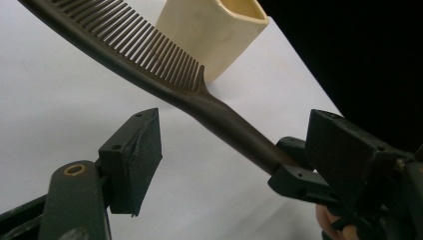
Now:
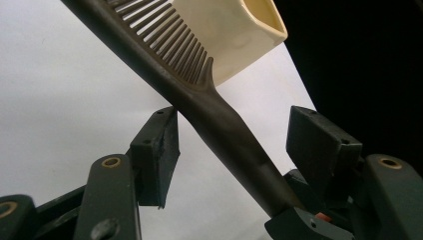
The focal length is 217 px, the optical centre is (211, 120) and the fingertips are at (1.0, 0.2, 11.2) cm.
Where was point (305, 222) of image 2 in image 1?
[292, 173]
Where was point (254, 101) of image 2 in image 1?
[254, 88]
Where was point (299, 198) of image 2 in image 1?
[292, 158]
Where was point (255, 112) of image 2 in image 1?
[257, 98]
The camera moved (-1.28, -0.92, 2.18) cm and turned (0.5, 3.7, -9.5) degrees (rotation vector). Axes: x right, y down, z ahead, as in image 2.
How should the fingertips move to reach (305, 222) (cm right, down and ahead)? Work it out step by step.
In image 1: (292, 173)
Lens distortion: small
With the camera's turn undone = (292, 173) rotated by (-0.5, -3.7, 9.5) degrees = (267, 185)
Parallax in x = 267 − 305 = -38 px
Pixels from centre = 267 − 211 = 56 px
Depth = (focal length × move right − pixels from centre × move ahead) / parallax = (217 × (-1.28) − 56 × 2.18) / (-38) = (-277.76 − 122.08) / (-38) = -399.84 / (-38) = 10.5 cm
Right of the camera = (x − centre x) × depth / focal length = (305 − 211) × 10.5 / 217 = 4.5 cm
Down from the camera = (y − centre y) × depth / focal length = (222 − 120) × 10.5 / 217 = 4.9 cm
Offset = (right, down, depth) − fingertips = (4.5, 4.9, 10.5) − (1.0, 0.2, 11.2) = (3.5, 4.7, -0.7) cm
Would the fingertips close on that exact spot? no
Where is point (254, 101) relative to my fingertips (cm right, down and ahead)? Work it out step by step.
In image 1: (254, 88)
Lens distortion: small
With the camera's turn undone = (254, 88) rotated by (-0.5, -3.7, 9.5) degrees = (244, 97)
Parallax in x = 244 − 254 = -10 px
Pixels from centre = 244 − 211 = 33 px
Depth = (focal length × move right − pixels from centre × move ahead) / parallax = (217 × (-1.28) − 33 × 2.18) / (-10) = (-277.76 − 71.94) / (-10) = -349.7 / (-10) = 35.0 cm
Right of the camera = (x − centre x) × depth / focal length = (254 − 211) × 35.0 / 217 = 6.9 cm
Down from the camera = (y − centre y) × depth / focal length = (101 − 120) × 35.0 / 217 = -3.1 cm
Offset = (right, down, depth) − fingertips = (6.9, -3.1, 35.0) − (1.0, 0.2, 11.2) = (5.9, -3.3, 23.8) cm
Would the fingertips close on that exact spot? no
